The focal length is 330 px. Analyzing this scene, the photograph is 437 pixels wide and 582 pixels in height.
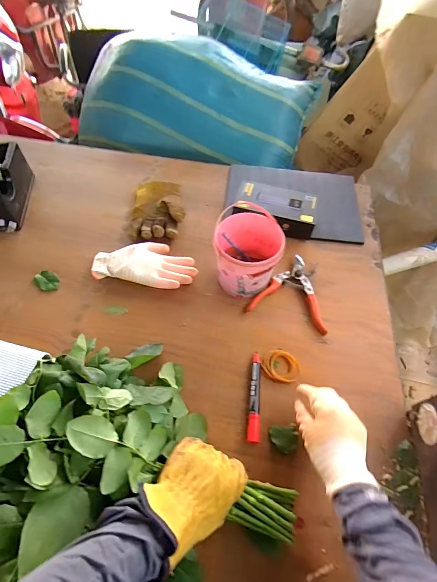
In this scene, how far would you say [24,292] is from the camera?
0.691 m

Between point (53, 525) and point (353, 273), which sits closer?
point (53, 525)

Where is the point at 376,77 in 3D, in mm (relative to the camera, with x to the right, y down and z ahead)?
(517, -700, 1092)

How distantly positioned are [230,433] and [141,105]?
40.56 inches

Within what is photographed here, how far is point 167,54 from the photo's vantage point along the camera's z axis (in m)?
1.049

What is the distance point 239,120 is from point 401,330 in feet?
3.673

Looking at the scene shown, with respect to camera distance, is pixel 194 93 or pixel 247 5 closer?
pixel 194 93

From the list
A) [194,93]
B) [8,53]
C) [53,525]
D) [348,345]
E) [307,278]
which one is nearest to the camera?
[53,525]

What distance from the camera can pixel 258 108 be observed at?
1.063m

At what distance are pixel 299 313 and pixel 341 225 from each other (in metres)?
0.278

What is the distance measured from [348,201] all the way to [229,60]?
654 millimetres

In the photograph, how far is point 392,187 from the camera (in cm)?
108.1

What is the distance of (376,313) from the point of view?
686mm

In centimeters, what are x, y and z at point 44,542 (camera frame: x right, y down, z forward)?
(-18.7, 27.0, 35.8)

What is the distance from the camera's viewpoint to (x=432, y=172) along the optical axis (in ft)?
3.373

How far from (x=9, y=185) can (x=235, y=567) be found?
2.816ft

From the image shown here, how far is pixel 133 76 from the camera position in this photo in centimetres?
105.1

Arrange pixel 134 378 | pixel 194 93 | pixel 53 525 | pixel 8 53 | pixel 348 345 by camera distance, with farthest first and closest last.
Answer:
pixel 8 53, pixel 194 93, pixel 348 345, pixel 134 378, pixel 53 525

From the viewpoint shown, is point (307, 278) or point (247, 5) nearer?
point (307, 278)

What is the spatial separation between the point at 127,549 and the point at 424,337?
1.574m

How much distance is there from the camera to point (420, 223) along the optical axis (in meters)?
1.089

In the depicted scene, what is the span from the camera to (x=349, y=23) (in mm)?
1815

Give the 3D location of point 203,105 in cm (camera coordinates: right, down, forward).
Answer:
(-5.0, -60.3, 108.9)
